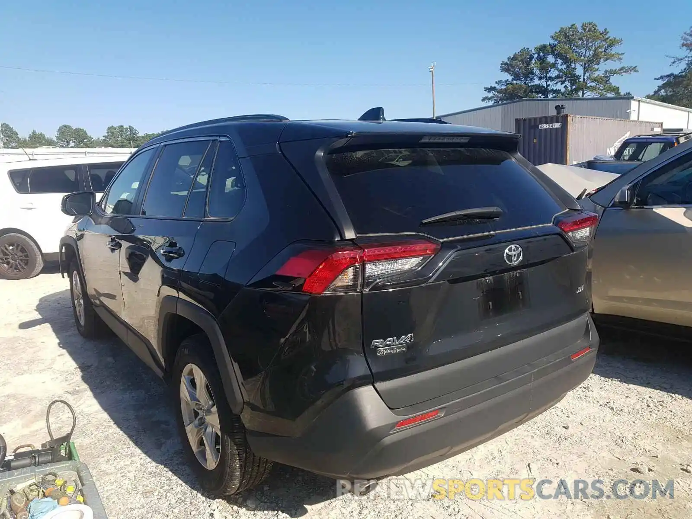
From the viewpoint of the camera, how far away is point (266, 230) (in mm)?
2117

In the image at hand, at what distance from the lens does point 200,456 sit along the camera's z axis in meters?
2.72

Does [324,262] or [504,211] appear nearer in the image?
[324,262]

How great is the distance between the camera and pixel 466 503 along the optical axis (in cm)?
260

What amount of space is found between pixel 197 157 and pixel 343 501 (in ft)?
6.44

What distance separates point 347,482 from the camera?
8.91ft

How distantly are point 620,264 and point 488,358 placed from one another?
2350 mm

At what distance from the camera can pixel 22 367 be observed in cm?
463

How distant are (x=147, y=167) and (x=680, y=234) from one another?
3.67m

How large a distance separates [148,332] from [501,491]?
7.12ft

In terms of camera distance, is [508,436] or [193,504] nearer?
[193,504]

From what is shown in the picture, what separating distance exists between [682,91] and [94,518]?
257 ft

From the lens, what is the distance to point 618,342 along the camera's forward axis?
463 cm

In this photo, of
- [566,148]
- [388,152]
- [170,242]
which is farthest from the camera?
[566,148]

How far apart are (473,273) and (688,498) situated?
1.68 metres

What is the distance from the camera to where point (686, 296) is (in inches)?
143

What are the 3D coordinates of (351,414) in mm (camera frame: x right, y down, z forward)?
(21, 548, 1865)

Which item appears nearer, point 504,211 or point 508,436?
point 504,211

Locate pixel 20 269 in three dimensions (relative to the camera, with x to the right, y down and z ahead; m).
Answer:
(-5.34, 0.17, 8.69)

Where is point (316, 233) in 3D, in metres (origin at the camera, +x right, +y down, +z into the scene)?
(-0.11, -0.10, 1.94)

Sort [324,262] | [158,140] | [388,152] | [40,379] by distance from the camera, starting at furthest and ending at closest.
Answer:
[40,379] → [158,140] → [388,152] → [324,262]

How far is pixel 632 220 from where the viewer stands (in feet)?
12.8

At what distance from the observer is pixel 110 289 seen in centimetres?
391
